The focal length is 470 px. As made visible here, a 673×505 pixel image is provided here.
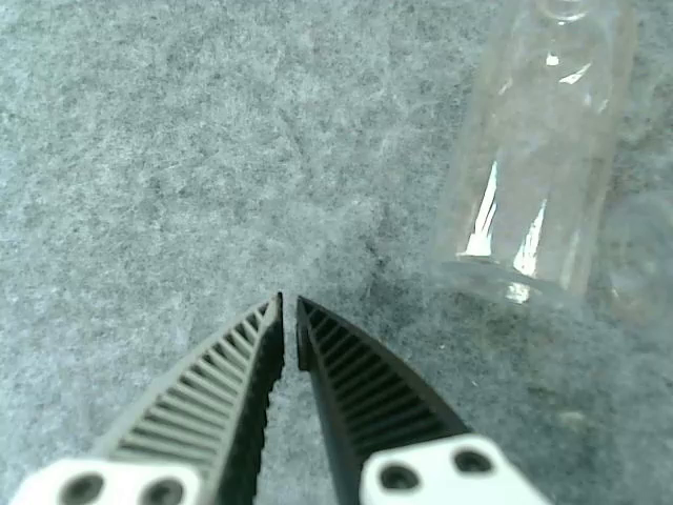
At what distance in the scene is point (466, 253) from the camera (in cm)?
13.8

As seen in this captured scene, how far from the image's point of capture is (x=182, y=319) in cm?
14.5

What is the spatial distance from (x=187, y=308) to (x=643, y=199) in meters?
0.143

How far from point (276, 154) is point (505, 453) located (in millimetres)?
112

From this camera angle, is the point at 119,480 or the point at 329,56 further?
the point at 329,56

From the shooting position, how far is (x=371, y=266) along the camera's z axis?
145 millimetres

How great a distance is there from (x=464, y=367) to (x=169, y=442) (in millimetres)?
85

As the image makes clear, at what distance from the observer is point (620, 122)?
15.0 centimetres

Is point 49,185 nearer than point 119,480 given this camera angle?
No

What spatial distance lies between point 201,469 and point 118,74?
138 millimetres

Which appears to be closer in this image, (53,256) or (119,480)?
(119,480)

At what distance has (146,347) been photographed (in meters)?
0.144

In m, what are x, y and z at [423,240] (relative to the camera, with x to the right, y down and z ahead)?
(0.027, -0.005, 0.145)

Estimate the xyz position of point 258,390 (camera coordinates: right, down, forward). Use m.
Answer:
(-0.017, 0.029, 0.101)

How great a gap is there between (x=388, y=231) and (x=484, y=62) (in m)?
0.065

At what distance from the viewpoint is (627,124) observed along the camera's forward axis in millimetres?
150

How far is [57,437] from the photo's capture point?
5.53 inches

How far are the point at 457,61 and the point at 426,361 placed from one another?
0.318 ft

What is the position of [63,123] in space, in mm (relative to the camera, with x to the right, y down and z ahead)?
(-91, -45, 159)

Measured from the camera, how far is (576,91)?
152mm

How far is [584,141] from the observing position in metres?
0.149
